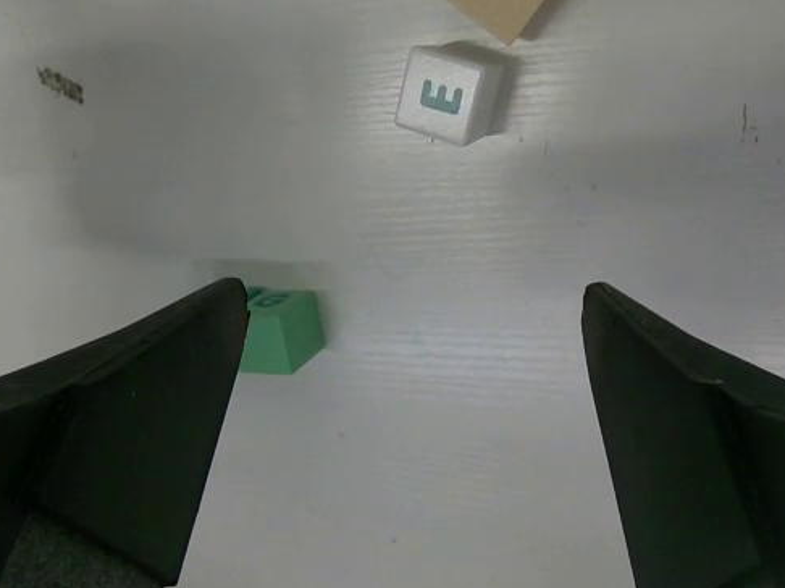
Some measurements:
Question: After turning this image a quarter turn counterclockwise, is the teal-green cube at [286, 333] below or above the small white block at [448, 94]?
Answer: below

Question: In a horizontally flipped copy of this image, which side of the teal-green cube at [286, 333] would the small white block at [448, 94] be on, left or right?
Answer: left

